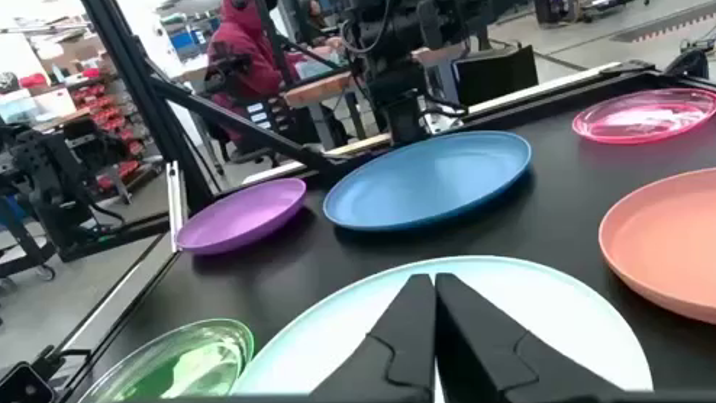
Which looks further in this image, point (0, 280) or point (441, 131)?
point (0, 280)

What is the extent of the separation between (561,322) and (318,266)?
275 mm

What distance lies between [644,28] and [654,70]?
13.447ft

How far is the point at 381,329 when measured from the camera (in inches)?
2.93

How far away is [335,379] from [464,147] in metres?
0.637

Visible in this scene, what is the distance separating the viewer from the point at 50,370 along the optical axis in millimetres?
446

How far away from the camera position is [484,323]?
76 mm

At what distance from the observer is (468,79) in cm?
221.6

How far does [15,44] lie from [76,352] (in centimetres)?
464.7

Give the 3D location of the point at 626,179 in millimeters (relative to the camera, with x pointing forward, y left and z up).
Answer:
(449, -267, 23)

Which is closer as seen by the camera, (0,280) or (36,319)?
(36,319)

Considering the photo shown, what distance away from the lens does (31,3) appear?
420.0cm

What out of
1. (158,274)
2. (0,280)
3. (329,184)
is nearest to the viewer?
(158,274)

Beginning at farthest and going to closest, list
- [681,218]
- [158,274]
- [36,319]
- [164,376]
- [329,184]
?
[36,319]
[329,184]
[158,274]
[164,376]
[681,218]

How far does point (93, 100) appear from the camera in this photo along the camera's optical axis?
409.7 cm

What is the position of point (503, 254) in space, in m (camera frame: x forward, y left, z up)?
(0.404, -0.129, -0.047)

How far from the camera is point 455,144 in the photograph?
68.7 centimetres

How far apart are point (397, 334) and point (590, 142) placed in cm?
57.0

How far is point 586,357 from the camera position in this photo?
0.263m

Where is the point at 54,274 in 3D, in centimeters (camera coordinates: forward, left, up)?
(347.1, 217.2, -52.9)

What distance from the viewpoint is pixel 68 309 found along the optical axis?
279.9 centimetres

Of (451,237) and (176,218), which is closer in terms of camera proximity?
(451,237)

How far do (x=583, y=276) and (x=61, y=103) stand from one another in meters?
4.757
